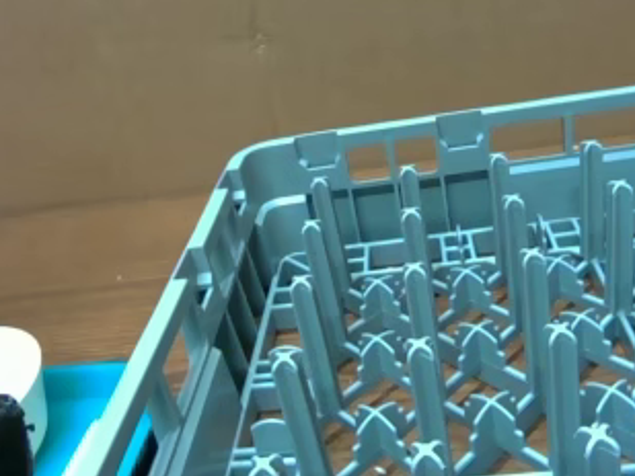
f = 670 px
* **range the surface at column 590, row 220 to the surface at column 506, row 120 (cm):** 8
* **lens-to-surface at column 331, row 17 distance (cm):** 56
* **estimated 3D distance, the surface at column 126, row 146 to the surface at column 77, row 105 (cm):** 6
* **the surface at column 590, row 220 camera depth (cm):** 42
